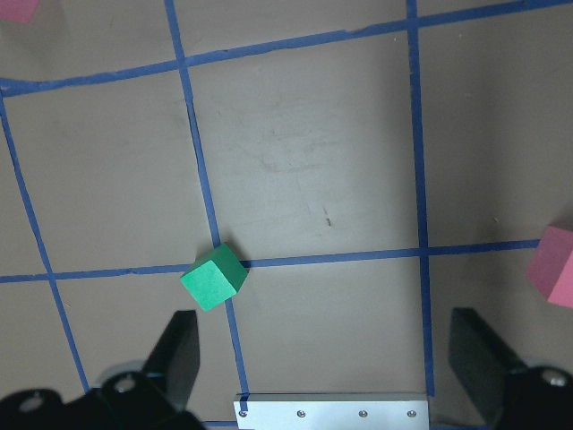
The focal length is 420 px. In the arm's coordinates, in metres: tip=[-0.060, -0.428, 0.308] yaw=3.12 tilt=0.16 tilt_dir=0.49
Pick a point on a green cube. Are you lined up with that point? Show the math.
Green cube: pixel (216, 277)
Where the gripper would land: (349, 169)
Error right in the image ≈ -0.141 m
Error up in the image ≈ -0.111 m
Image right, in the arm's axes = (cos(yaw), sin(yaw)) = (cos(3.12), sin(3.12)) = (-1.000, 0.022)
Image up, in the arm's axes = (-sin(yaw), cos(yaw)) = (-0.022, -1.000)
Move = error right × image right + error up × image up = -0.141 × (-1.000, 0.022) + (-0.111) × (-0.022, -1.000) = (0.143, 0.108) m
Target = tip + move = (-0.060, -0.428) + (0.143, 0.108) = (0.083, -0.320) m
Length of the move = √(0.143² + 0.108²) = 0.179 m
Lined up (within 0.02 m)? 0.179 ≥ 0.02, so no
